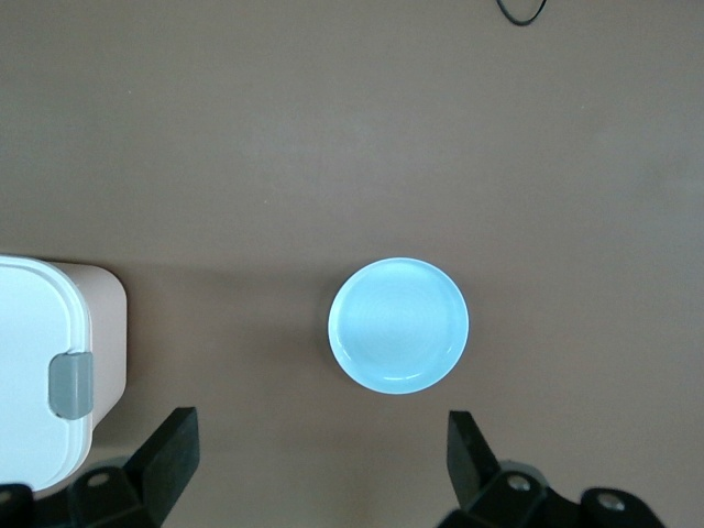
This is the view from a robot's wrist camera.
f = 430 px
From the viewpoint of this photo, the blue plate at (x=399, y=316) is 22.5 inches away.
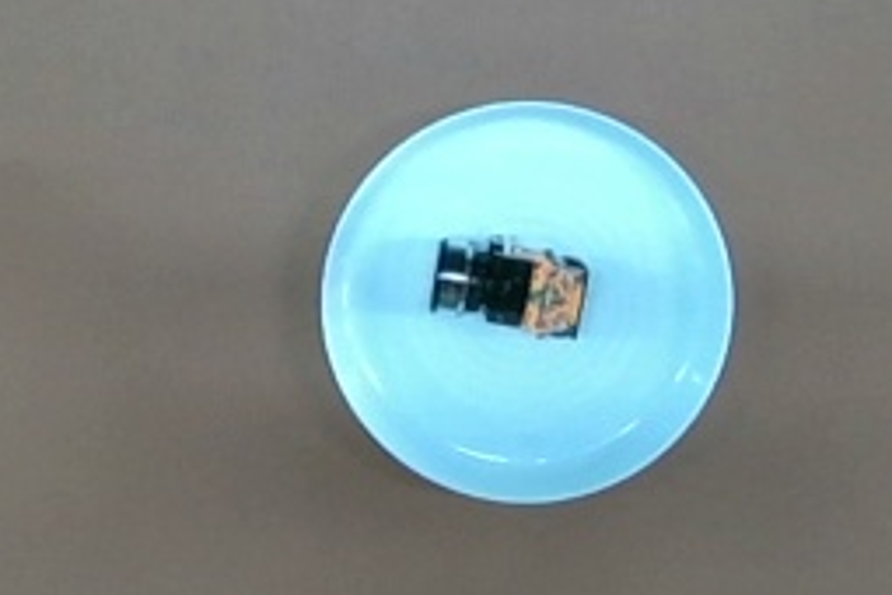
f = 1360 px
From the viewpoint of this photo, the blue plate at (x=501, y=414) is 24.9 inches away.
